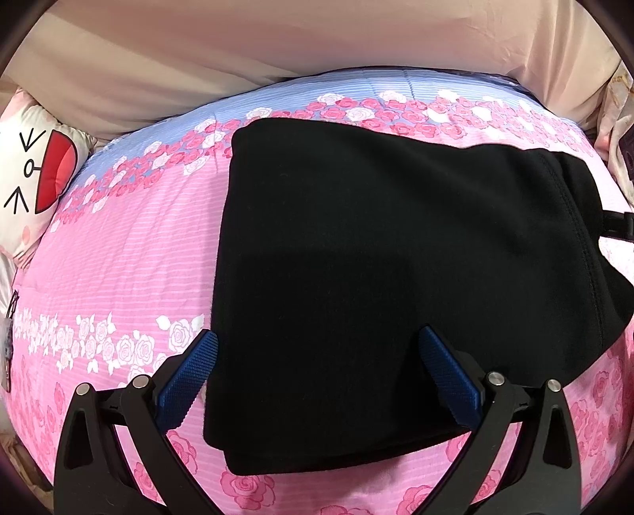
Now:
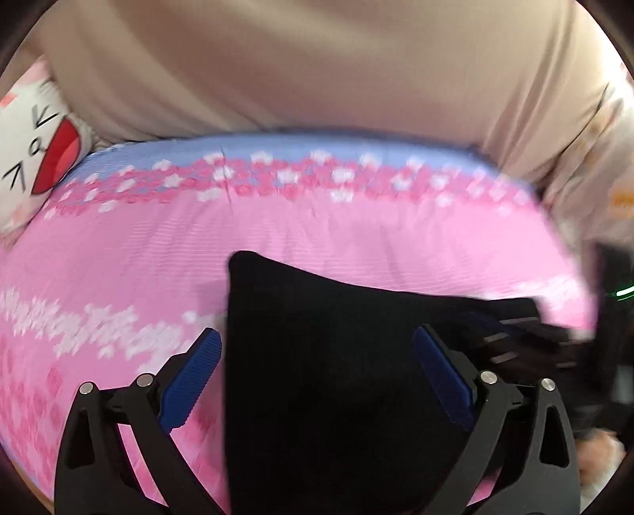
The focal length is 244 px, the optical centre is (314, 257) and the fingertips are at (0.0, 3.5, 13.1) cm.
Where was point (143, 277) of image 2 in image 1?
[122, 277]
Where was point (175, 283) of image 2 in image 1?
[150, 280]
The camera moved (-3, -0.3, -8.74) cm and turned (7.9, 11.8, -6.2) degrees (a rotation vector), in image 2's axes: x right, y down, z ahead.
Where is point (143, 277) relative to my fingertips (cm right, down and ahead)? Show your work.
Match in image 1: (122, 277)
Lens distortion: too large to triangulate
Depth ≈ 22.7 cm
Right of the camera ≈ -19.5 cm
Down from the camera ≈ 2.3 cm
From the fingertips = (right, down, depth) − fingertips = (-19.5, 2.3, 22.7) − (0.0, 3.5, 13.1) = (-19.5, -1.2, 9.6) cm
Between the fingers? no
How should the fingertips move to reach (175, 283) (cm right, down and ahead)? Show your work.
Match in image 1: (150, 280)
Lens distortion: too large to triangulate
Depth ≈ 22.9 cm
Right of the camera ≈ -14.9 cm
Down from the camera ≈ 2.8 cm
From the fingertips = (right, down, depth) − fingertips = (-14.9, 2.8, 22.9) − (0.0, 3.5, 13.1) = (-14.9, -0.7, 9.8) cm
Between the fingers? no
